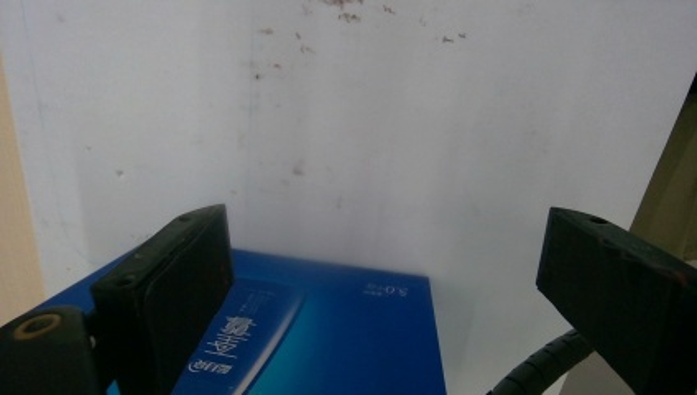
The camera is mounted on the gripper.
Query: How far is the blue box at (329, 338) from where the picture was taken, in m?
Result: 0.219 meters
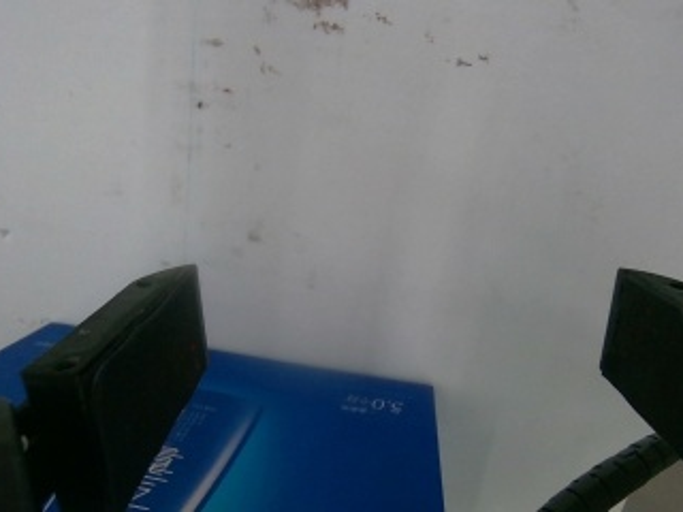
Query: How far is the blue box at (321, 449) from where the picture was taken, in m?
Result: 0.220 meters
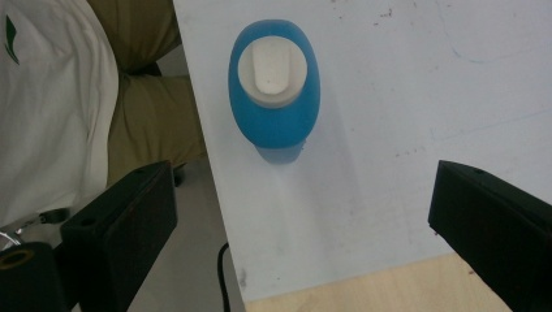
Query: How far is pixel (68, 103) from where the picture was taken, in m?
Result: 0.368 meters
